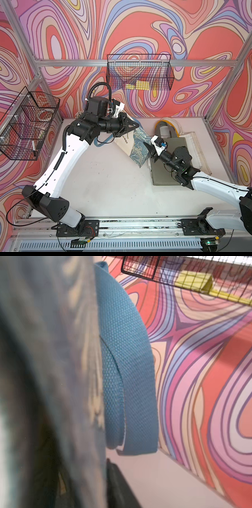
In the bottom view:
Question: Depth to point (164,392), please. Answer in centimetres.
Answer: Approximately 58.6 centimetres.

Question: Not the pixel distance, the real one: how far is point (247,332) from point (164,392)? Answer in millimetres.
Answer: Approximately 226 millimetres.

